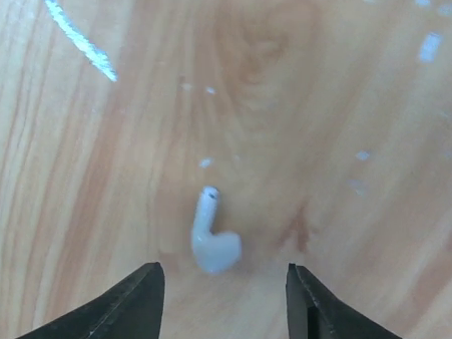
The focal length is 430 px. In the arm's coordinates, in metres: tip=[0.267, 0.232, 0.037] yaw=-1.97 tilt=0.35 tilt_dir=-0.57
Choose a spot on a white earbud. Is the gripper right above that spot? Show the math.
White earbud: at (215, 248)
Where the gripper would land: (219, 244)
Offset right in the image ~ -0.001 m
Offset up in the image ~ -0.002 m
Image right, in the arm's axes = (cos(yaw), sin(yaw)) = (cos(-1.97), sin(-1.97)) = (-0.389, -0.921)
Image up, in the arm's axes = (-sin(yaw), cos(yaw)) = (0.921, -0.389)
Move = offset right * image right + offset up * image up = -0.001 * (-0.389, -0.921) + (-0.002) * (0.921, -0.389) = (-0.001, 0.002) m
New position = tip + move = (0.267, 0.232) + (-0.001, 0.002) = (0.266, 0.234) m
Distance to move = sqrt((-0.001)**2 + 0.002**2) = 0.002 m
Lined up (within 0.02 m)? 0.002 < 0.02, so yes
